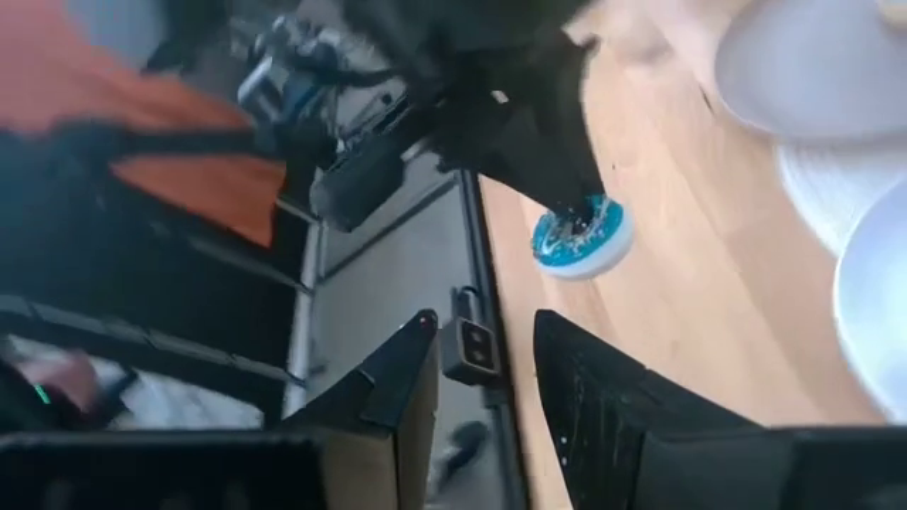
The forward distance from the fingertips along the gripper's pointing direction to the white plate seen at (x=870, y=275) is 5.1 in.
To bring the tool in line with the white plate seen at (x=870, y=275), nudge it right.
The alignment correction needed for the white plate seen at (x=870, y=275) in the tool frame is 8.4 in to the right and 1.6 in down.
